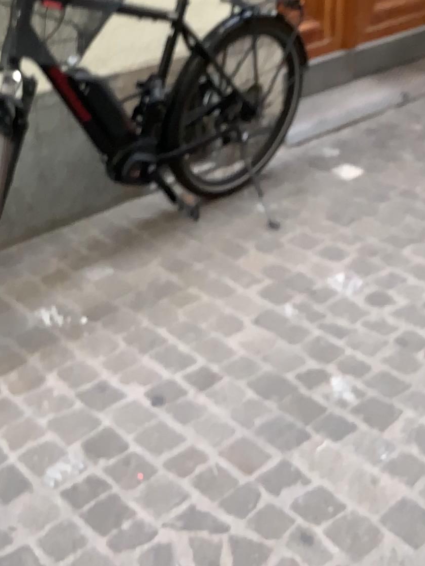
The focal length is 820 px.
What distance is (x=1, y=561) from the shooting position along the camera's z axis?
167 cm

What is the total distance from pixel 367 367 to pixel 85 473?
0.79m

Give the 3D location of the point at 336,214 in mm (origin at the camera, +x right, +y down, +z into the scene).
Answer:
(444, -247, 2979)

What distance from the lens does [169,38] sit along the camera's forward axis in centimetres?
250

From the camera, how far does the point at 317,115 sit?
3.86 m

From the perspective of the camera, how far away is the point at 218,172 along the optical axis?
10.4ft

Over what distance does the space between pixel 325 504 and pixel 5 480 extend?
699 millimetres

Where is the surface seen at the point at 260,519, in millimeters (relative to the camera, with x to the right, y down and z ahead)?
(97, 485, 1762)

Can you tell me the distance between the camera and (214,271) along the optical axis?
103 inches

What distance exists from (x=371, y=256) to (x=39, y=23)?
4.39 ft

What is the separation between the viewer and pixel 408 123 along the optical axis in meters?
3.80

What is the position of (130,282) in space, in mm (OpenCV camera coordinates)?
(-254, 0, 2567)

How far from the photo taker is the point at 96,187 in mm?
2963

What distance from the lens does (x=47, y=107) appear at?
263 cm

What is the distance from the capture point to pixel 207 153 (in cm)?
298
